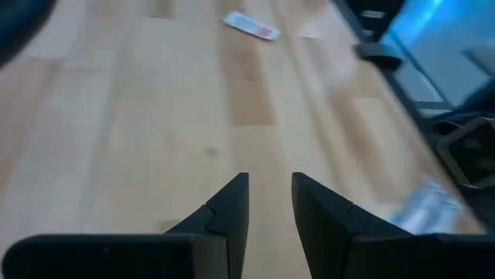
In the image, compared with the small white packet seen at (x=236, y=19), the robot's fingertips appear lower.
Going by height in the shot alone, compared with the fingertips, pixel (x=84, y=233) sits lower.
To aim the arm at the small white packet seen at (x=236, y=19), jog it 27 mm left and 92 mm up.
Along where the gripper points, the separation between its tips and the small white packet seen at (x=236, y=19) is 241 mm.
